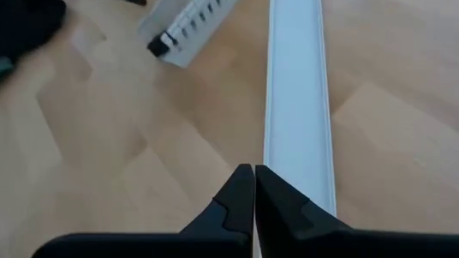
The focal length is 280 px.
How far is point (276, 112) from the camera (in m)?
0.251
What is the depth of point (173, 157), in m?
0.269
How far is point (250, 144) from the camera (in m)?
0.246
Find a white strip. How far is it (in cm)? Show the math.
Location: (298, 157)
Opposite edges: (266, 102), (328, 98)
Apparent size = sqrt((328 - 266)^2 + (102 - 98)^2) = 62 px
Real size: about 5.4 cm
Depth = focal length * real size / apparent size = 280 * 5.4 / 62 = 24.4 cm
